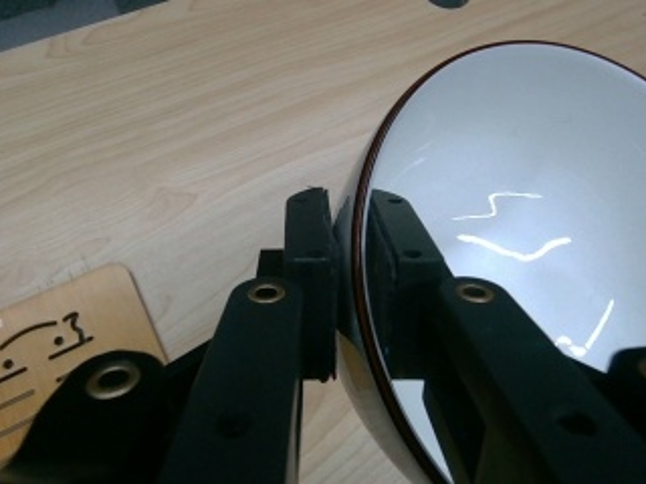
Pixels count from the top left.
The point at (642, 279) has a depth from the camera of seven inches.
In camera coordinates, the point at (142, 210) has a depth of twelve inches.
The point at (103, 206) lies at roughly twelve inches from the camera.
